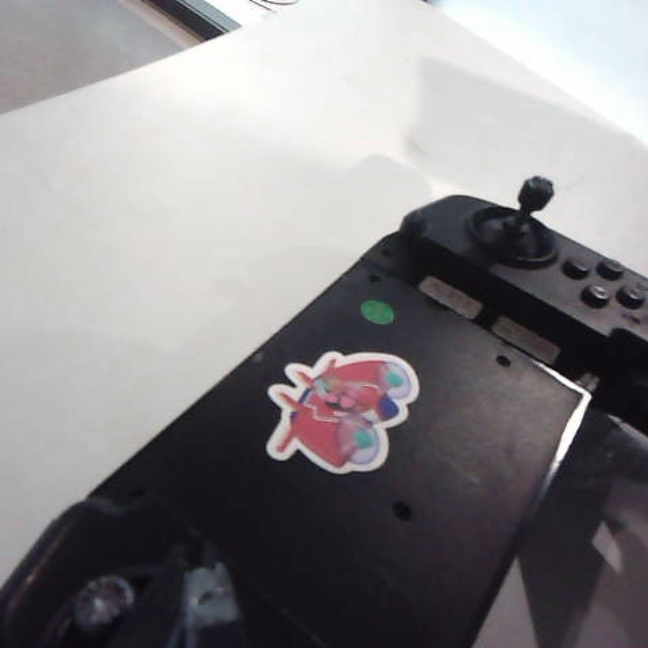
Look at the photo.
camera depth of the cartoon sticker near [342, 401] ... 6 inches
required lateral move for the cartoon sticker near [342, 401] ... right
